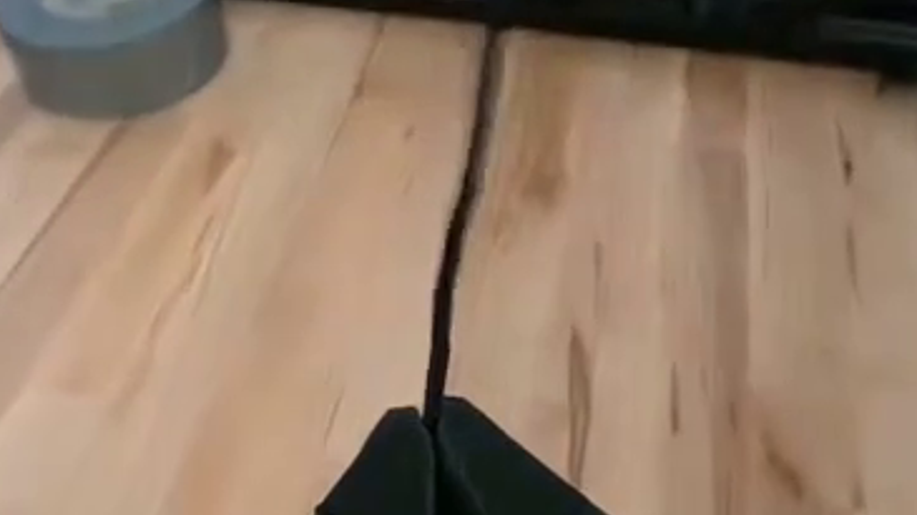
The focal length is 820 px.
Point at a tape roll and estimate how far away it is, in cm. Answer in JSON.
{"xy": [106, 8], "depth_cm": 47.8}
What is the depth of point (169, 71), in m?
0.475
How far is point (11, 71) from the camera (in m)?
0.517
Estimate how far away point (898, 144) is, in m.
0.437
